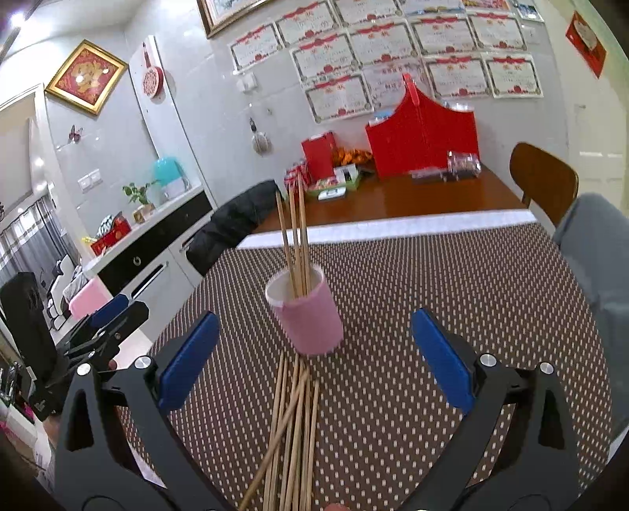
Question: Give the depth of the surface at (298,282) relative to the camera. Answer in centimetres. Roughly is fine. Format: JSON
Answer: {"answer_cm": 32}

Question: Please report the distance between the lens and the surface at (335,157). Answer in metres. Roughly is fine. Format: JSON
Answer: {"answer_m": 0.98}

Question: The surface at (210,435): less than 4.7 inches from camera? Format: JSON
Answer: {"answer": false}

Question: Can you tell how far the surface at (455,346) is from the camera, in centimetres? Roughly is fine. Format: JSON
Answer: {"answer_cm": 7}

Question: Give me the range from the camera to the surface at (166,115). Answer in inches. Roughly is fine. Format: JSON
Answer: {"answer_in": 46}

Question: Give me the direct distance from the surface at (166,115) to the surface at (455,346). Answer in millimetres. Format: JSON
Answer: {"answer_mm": 1717}

